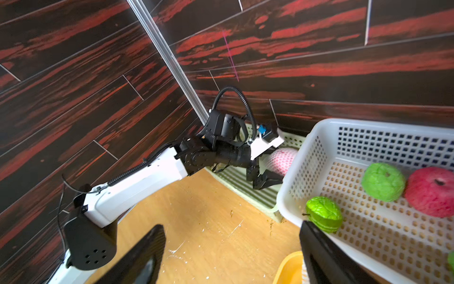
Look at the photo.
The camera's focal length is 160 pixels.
Question: In this wrist-cam shot, is the netted apple at (282, 160) right of the fingers?
Answer: yes

